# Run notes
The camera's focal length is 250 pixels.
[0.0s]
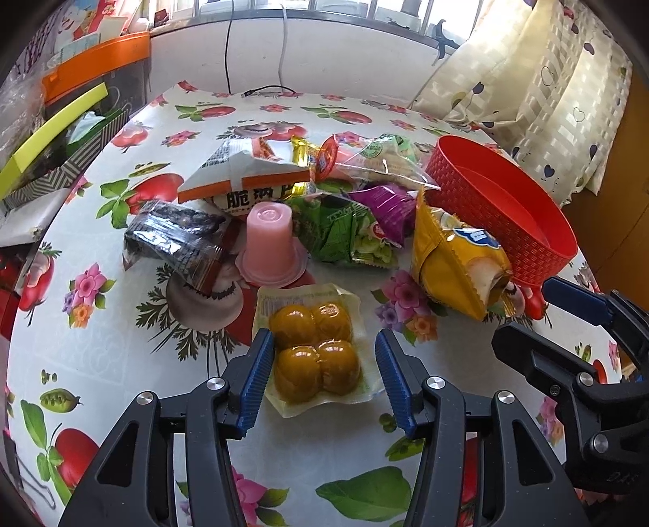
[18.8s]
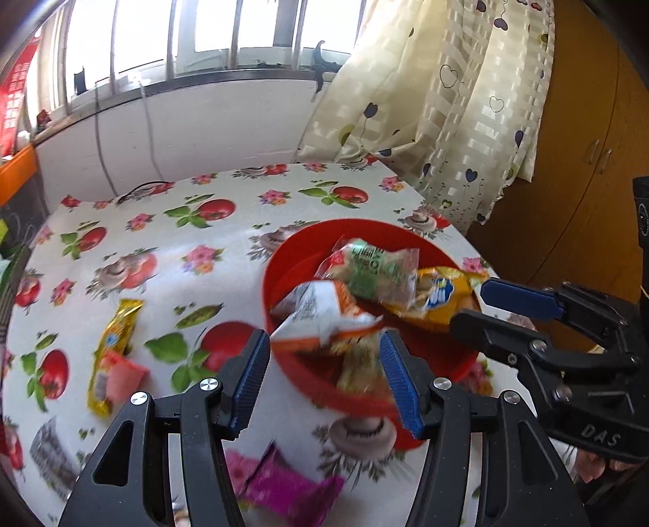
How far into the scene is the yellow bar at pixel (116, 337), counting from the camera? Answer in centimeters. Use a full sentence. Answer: Along the camera's viewing axis, the yellow bar at pixel (116, 337) is 17.7 centimeters out.
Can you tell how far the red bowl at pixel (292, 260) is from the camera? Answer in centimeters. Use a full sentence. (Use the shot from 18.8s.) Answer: The scene depth at the red bowl at pixel (292, 260) is 27.5 centimeters.
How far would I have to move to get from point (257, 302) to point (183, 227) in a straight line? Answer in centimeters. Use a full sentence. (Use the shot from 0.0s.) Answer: A straight line from point (257, 302) to point (183, 227) would be 7.3 centimeters long.
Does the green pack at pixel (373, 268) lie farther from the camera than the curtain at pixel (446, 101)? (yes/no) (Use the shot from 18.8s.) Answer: No
